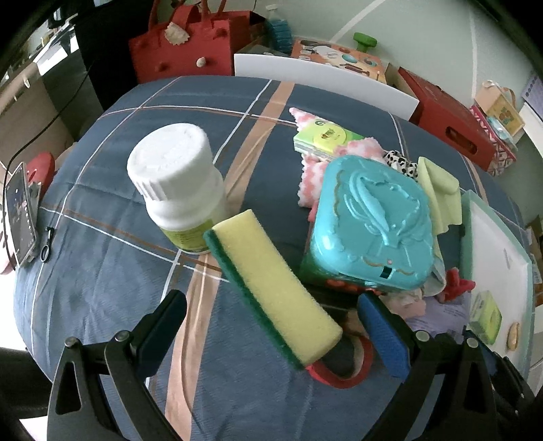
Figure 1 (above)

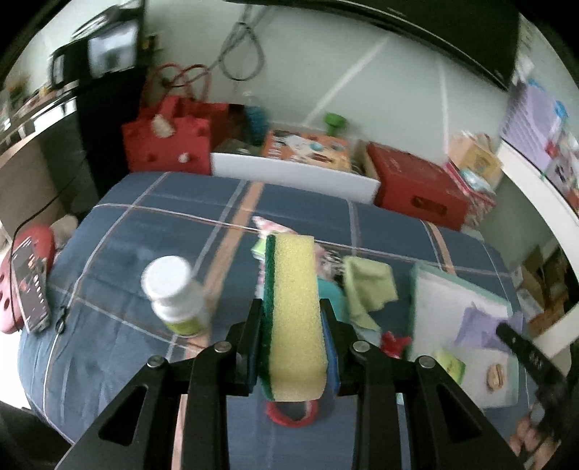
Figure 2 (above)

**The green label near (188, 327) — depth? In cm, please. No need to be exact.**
22 cm

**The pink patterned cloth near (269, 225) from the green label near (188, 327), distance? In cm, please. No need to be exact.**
21 cm

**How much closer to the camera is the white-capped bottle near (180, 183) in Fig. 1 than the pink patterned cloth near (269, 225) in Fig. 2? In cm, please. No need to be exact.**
26 cm

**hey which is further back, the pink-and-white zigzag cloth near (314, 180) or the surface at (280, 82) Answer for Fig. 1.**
the surface at (280, 82)

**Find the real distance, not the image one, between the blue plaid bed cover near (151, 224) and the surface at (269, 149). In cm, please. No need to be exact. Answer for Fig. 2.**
36 cm

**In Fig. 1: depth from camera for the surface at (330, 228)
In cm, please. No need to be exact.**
10 cm

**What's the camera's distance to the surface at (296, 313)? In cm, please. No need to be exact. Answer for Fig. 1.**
9 cm

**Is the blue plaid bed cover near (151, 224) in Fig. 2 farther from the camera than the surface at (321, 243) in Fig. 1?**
yes

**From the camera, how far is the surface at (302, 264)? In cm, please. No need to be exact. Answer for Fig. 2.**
12 cm

